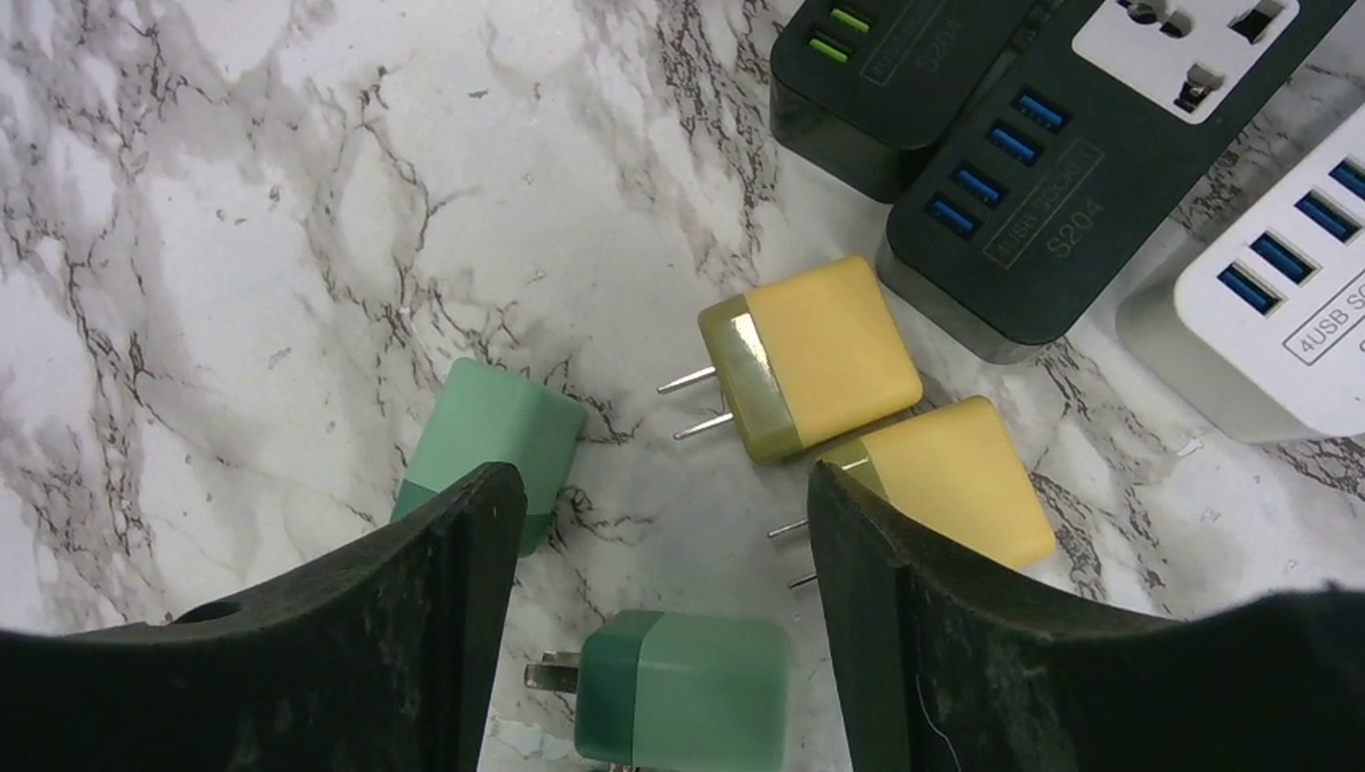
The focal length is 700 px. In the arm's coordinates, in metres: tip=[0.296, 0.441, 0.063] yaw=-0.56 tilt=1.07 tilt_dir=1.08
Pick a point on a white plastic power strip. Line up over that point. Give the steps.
White plastic power strip: pixel (1243, 330)
Going straight down, the gripper lands at: (690, 488)
Offset right in the image ≈ 0.125 m
Offset up in the image ≈ 0.030 m
Image right, in the arm's axes = (cos(yaw), sin(yaw)) = (cos(-0.56), sin(-0.56)) = (0.847, -0.531)
Image up, in the arm's axes = (-sin(yaw), cos(yaw)) = (0.531, 0.847)
Move = offset right * image right + offset up * image up = 0.125 * (0.847, -0.531) + 0.030 * (0.531, 0.847) = (0.122, -0.041) m
Target = tip + move = (0.296, 0.441) + (0.122, -0.041) = (0.418, 0.400) m
Length of the move = sqrt(0.122^2 + (-0.041)^2) = 0.129 m
Lined up before the move (within 0.02 m)? 0.129 >= 0.02, so no
